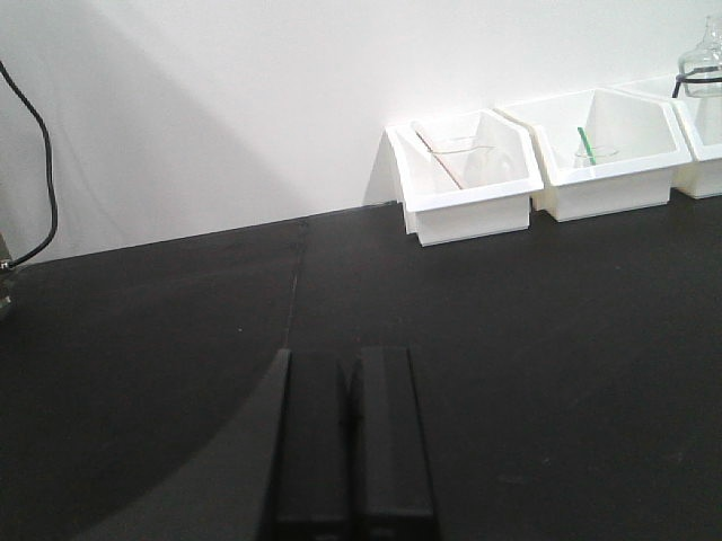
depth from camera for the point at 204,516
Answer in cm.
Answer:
About 6.6 centimetres.
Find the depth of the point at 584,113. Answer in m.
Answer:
0.808 metres from the camera.
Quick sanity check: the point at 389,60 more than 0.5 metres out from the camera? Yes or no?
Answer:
Yes
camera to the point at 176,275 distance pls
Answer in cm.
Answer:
The point at 176,275 sits about 73.0 centimetres away.
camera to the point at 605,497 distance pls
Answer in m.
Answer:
The camera is 0.298 metres from the point at 605,497.
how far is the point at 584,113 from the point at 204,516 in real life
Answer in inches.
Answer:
Looks like 33.6 inches.
